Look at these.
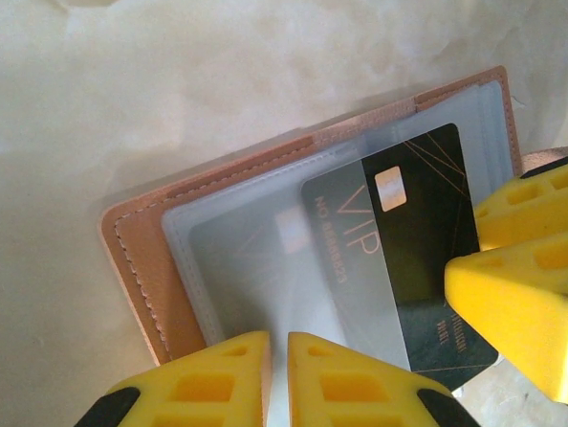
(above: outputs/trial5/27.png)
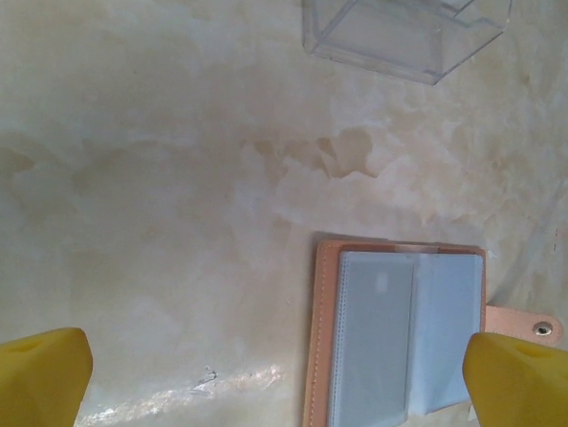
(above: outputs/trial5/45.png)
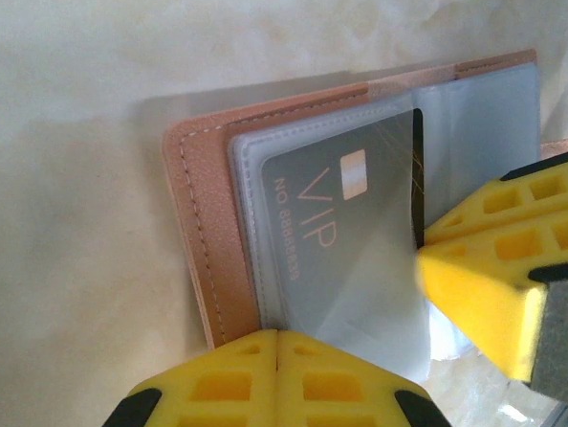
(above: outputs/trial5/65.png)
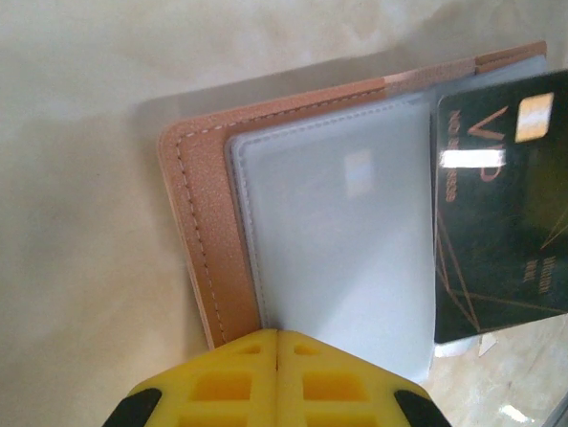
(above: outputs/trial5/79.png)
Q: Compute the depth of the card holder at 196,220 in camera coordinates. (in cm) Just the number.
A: 7.6
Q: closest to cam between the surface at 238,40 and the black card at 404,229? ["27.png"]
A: surface at 238,40
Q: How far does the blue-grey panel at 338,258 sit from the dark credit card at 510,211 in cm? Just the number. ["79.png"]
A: 5.3
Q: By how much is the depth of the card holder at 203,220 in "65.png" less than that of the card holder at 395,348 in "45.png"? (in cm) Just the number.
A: 13.2
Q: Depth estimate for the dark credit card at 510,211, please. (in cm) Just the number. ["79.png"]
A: 10.6
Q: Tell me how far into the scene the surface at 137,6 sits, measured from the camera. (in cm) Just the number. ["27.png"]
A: 7.8
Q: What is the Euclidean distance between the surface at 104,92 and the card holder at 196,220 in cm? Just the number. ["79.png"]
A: 2.9
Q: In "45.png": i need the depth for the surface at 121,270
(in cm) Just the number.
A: 13.7
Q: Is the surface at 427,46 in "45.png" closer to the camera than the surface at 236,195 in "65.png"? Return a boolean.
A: false
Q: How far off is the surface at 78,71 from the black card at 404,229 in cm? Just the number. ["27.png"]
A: 9.2
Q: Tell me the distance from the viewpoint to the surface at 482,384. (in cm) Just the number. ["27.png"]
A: 17.5
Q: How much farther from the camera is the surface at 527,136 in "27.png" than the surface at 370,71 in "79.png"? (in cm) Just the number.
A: 6.6
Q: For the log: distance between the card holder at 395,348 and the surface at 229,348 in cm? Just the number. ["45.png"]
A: 9.9
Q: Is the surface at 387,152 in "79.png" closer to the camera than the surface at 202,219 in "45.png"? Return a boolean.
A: true
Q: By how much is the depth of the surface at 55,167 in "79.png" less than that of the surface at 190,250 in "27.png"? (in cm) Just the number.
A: 2.2
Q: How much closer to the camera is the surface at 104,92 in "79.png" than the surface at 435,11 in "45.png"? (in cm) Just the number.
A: 16.0
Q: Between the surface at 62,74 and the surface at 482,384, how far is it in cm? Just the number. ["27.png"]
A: 20.1
